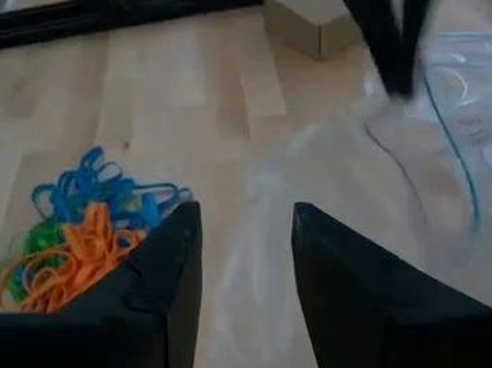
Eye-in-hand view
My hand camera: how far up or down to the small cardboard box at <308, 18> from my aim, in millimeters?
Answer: 10 mm up.
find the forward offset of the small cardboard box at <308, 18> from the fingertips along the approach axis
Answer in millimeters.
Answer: 431 mm.
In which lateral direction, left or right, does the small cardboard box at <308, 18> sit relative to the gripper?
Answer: Right.
